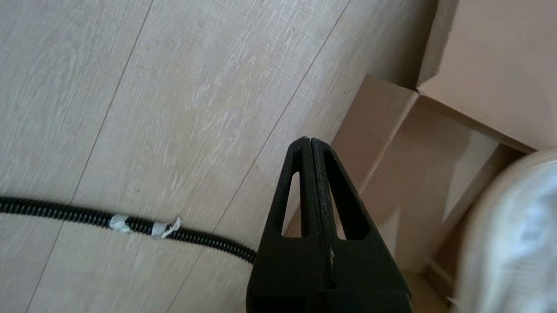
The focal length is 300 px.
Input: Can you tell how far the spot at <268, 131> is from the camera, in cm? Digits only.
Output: 43.9
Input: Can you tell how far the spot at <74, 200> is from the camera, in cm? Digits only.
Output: 43.2
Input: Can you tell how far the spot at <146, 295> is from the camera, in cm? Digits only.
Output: 51.8
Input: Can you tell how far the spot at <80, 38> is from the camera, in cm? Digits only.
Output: 35.7
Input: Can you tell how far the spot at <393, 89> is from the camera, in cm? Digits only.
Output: 34.9
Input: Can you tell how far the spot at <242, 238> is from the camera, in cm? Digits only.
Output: 50.3
